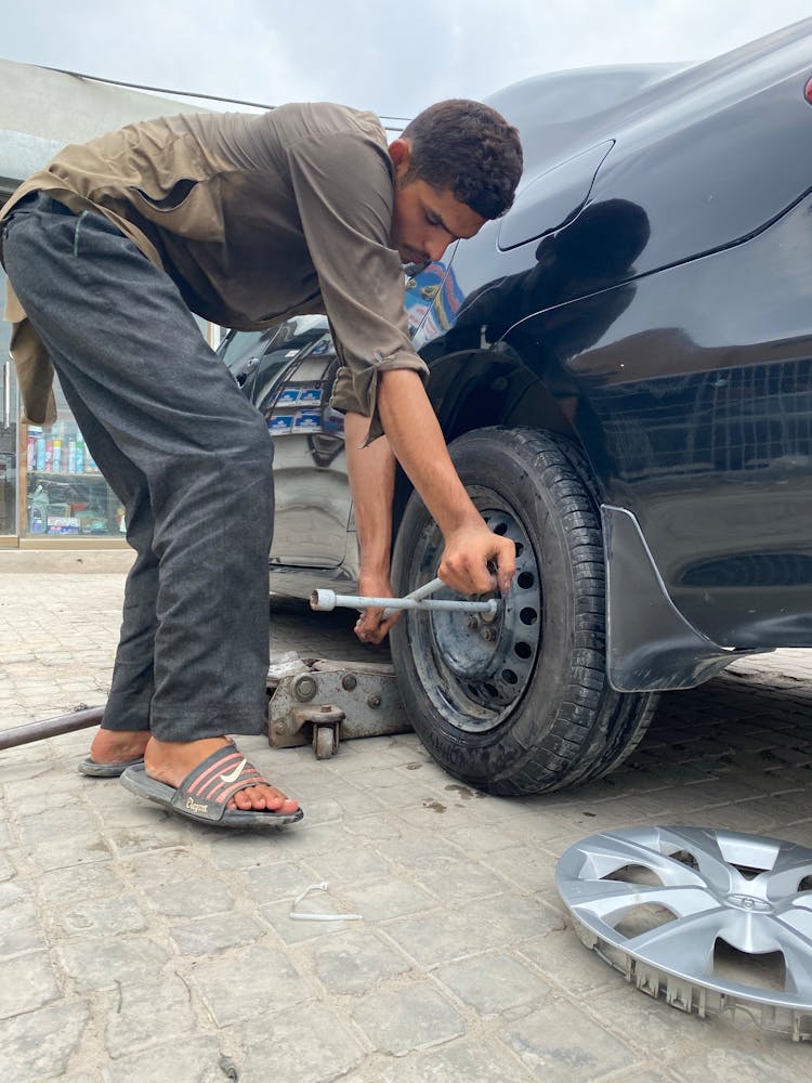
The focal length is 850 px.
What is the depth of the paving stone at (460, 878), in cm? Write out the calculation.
Opposite edges: (415, 879), (504, 886)
Real span ≈ 15.3 cm
Span in pixels = sqrt((504 - 415)^2 + (886 - 879)^2) = 89 px
Depth = focal length * real span / span in pixels = 850 * 15.3 / 89 = 146.1 cm
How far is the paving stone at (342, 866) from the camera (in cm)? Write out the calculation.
Opposite edges: (308, 868), (389, 863)
Real span ≈ 14.4 cm
Span in pixels = sqrt((389 - 308)^2 + (868 - 863)^2) = 81 px
Depth = focal length * real span / span in pixels = 850 * 14.4 / 81 = 151.1 cm
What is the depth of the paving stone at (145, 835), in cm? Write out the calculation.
Opposite edges: (108, 832), (192, 827)
Real span ≈ 16.0 cm
Span in pixels = sqrt((192 - 108)^2 + (832 - 827)^2) = 84 px
Depth = focal length * real span / span in pixels = 850 * 16.0 / 84 = 161.9 cm
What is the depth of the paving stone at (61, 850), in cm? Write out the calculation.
Opposite edges: (23, 855), (105, 842)
Real span ≈ 14.9 cm
Span in pixels = sqrt((105 - 23)^2 + (855 - 842)^2) = 83 px
Depth = focal length * real span / span in pixels = 850 * 14.9 / 83 = 152.6 cm
